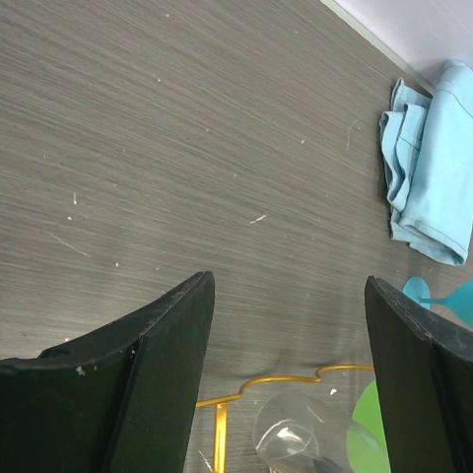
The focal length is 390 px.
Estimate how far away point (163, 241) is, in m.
0.374
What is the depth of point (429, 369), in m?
0.081
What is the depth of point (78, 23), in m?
0.342
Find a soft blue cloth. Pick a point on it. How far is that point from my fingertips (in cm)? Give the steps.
Where the fingertips would meet: at (288, 282), depth ≈ 14.9 cm
Soft blue cloth: at (433, 138), depth ≈ 58.3 cm
Ahead = object depth − fingertip depth = 58.3 − 14.9 = 43.4 cm
Right of the fingertips ≈ 21.3 cm
Down from the fingertips ≈ -16.9 cm
Total distance = √(ahead² + right² + down²) = √(43.4² + 21.3² + (-16.9)²) = 51.2 cm
